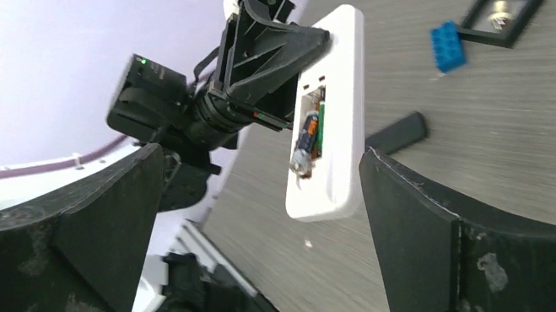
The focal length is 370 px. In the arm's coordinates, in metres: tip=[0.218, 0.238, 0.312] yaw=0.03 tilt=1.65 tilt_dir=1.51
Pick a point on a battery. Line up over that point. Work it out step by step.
Battery: at (299, 164)
Going straight down, the gripper lands at: (341, 198)
Error right in the picture ≈ -0.017 m
Error up in the picture ≈ 0.027 m
Picture right, in the arm's axes = (cos(yaw), sin(yaw)) = (cos(0.03), sin(0.03)) = (1.000, 0.030)
Picture up, in the arm's axes = (-sin(yaw), cos(yaw)) = (-0.030, 1.000)
Move = error right × picture right + error up × picture up = -0.017 × (1.000, 0.030) + 0.027 × (-0.030, 1.000) = (-0.018, 0.026) m
Target = tip + move = (0.218, 0.238) + (-0.018, 0.026) = (0.200, 0.264) m
Distance to move = √((-0.018)² + 0.026²) = 0.032 m
Lined up already (within 0.02 m)? 0.032 ≥ 0.02, so no
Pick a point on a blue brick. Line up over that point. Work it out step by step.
Blue brick: at (449, 53)
Going straight down, the gripper lands at: (341, 198)
Error right in the picture ≈ 0.033 m
Error up in the picture ≈ 0.281 m
Picture right, in the arm's axes = (cos(yaw), sin(yaw)) = (cos(0.03), sin(0.03)) = (1.000, 0.030)
Picture up, in the arm's axes = (-sin(yaw), cos(yaw)) = (-0.030, 1.000)
Move = error right × picture right + error up × picture up = 0.033 × (1.000, 0.030) + 0.281 × (-0.030, 1.000) = (0.025, 0.282) m
Target = tip + move = (0.218, 0.238) + (0.025, 0.282) = (0.243, 0.520) m
Distance to move = √(0.025² + 0.282²) = 0.283 m
Lined up already (within 0.02 m)? 0.283 ≥ 0.02, so no
